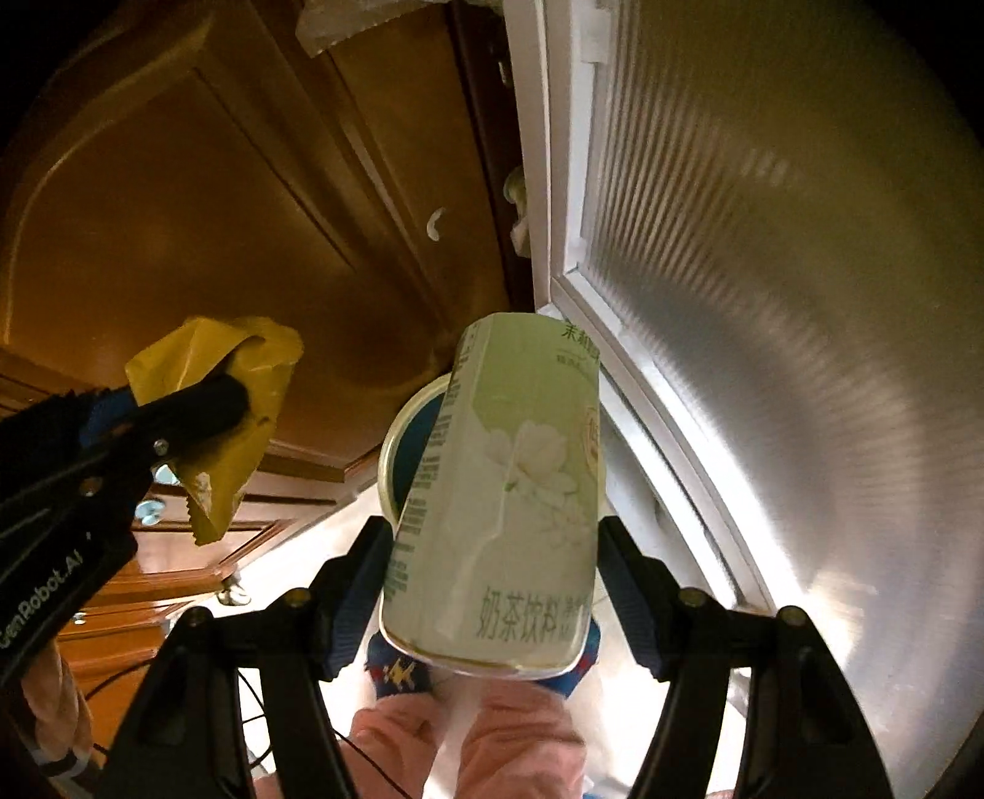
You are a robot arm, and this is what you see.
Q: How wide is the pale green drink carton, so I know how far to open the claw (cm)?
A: Just about 5.3 centimetres.
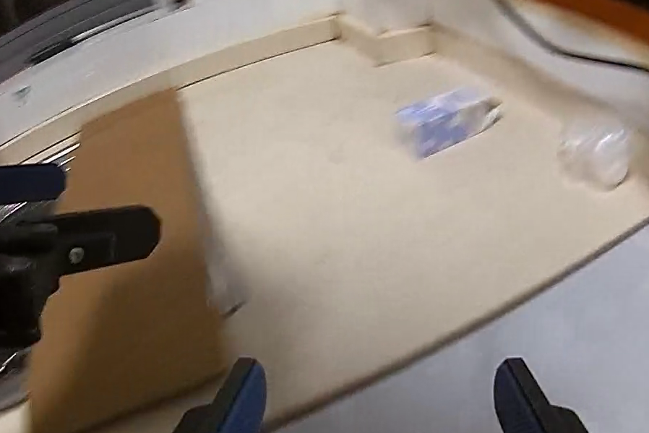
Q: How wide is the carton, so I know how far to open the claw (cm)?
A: Just about 4.9 centimetres.
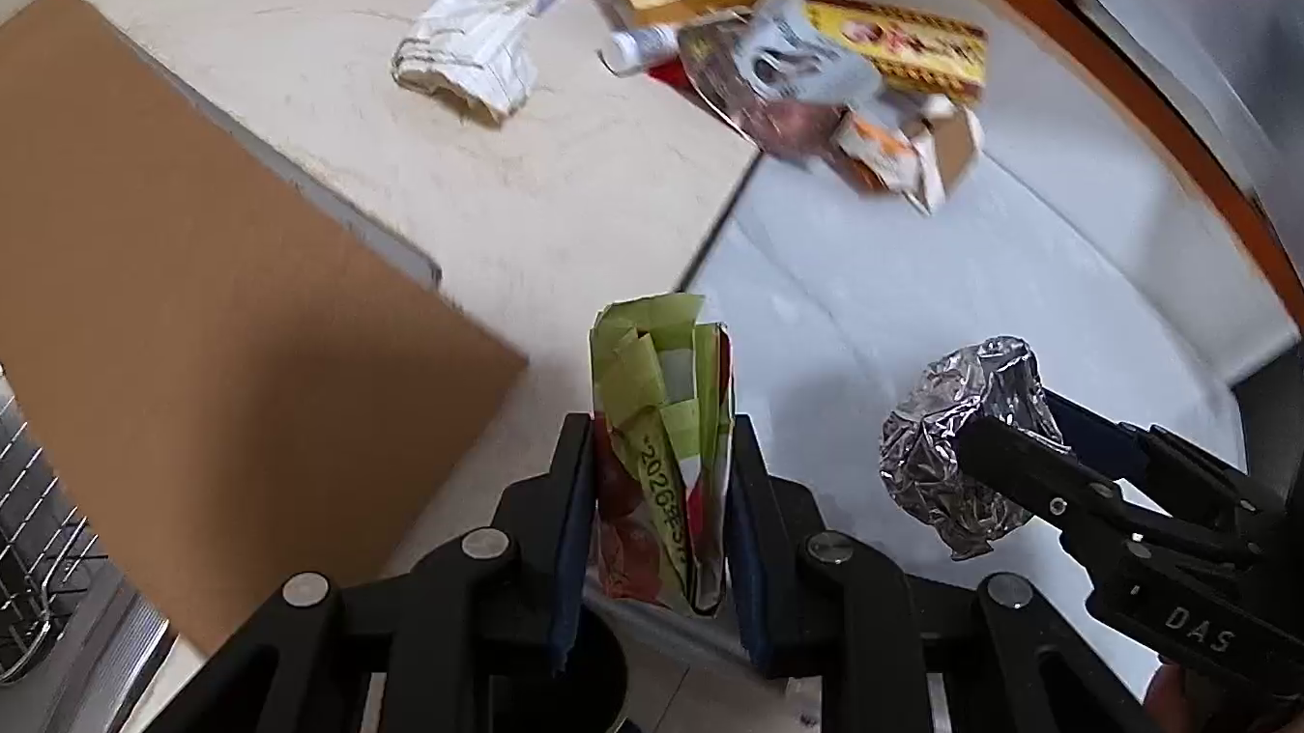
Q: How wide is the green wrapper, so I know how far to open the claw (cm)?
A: Just about 2.1 centimetres.
